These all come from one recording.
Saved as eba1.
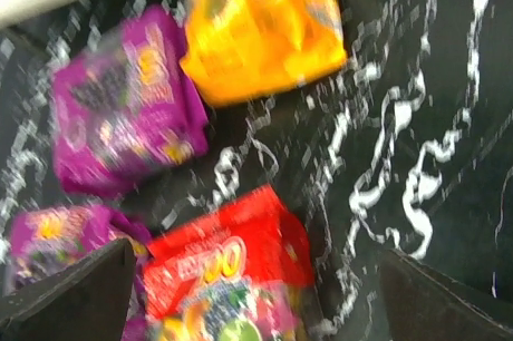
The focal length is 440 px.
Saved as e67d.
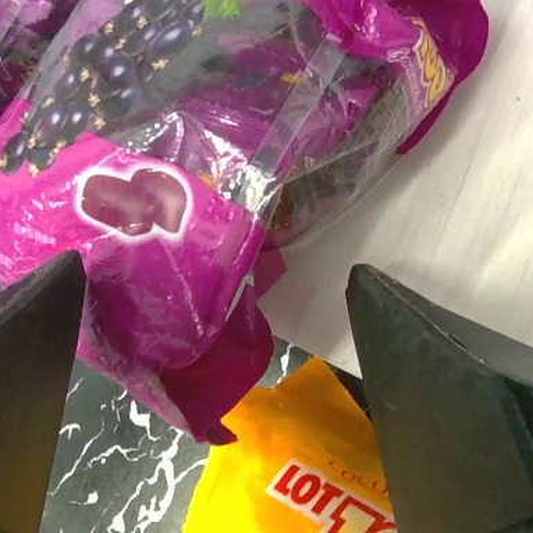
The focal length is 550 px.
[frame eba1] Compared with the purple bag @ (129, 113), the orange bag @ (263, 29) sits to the right in the photo.
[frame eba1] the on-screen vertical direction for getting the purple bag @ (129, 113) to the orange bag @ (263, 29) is up
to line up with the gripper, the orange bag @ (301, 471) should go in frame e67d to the left.
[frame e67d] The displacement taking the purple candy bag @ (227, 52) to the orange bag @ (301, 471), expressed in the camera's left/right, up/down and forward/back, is 23 millimeters right, 120 millimeters down and 32 millimeters forward.
